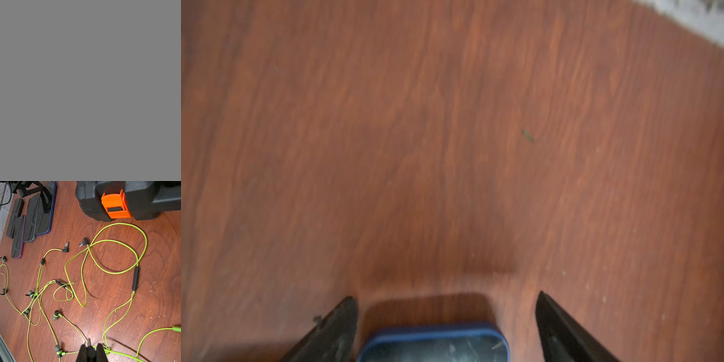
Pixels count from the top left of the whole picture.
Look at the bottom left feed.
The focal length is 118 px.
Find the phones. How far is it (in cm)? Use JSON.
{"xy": [32, 217], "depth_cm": 38.0}
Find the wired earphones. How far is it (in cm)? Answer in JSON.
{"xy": [135, 278], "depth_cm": 18.3}
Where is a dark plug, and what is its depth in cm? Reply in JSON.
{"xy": [91, 355], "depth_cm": 7.9}
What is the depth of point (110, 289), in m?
0.21
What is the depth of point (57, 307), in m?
0.28
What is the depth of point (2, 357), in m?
0.38
